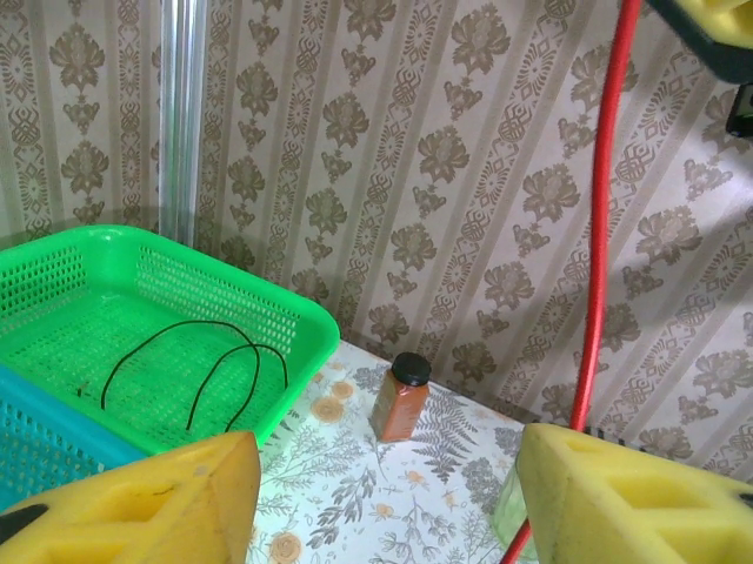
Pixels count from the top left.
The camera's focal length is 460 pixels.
Query: How much is the width of the small dark-capped bottle near [404, 393], in centimeters? No need to be exact. Spell it out.
Result: Five centimetres.
Query: The small dark-capped bottle near [404, 393] — depth, in centimeters? No need to be exact. Spell it out.
Result: Fifty centimetres.
Query: If you measured from the camera, would the green basket near [87, 293] or the blue basket near [53, 447] be closer?
Result: The blue basket.
